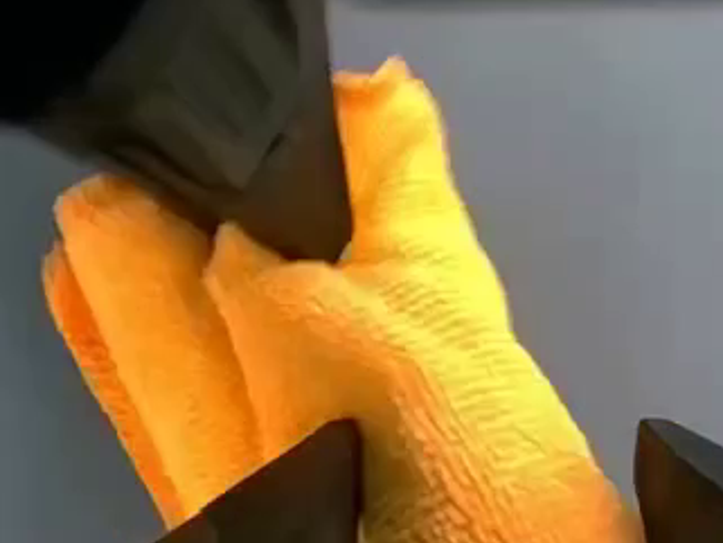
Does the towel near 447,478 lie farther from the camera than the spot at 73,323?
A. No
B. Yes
A
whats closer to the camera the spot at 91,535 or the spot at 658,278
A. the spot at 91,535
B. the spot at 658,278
A
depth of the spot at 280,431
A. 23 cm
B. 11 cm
B
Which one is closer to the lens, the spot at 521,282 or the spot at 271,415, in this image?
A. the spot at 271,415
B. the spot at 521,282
A
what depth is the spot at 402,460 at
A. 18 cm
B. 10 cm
B
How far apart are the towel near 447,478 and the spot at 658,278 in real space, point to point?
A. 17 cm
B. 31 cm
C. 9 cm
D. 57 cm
C
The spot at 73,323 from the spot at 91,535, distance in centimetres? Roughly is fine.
4 cm
